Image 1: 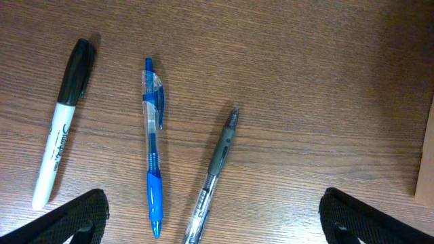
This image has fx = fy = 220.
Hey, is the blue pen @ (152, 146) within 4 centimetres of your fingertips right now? no
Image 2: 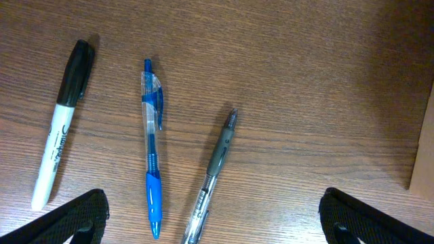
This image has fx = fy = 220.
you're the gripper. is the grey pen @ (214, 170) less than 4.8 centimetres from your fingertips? no
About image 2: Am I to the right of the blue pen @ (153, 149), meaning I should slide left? yes
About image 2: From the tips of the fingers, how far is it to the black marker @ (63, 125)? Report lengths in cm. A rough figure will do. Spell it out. fourteen centimetres
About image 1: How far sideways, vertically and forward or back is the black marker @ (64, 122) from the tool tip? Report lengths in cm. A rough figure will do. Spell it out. eleven centimetres to the left, zero centimetres up, seven centimetres forward
